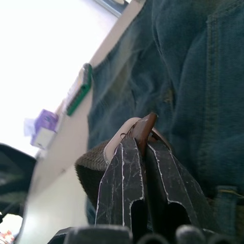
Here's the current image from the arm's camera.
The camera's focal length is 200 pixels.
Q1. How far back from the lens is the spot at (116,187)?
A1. 62 mm

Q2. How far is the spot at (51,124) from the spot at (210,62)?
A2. 653 mm

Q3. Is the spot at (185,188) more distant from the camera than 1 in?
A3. Yep

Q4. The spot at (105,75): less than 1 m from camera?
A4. Yep

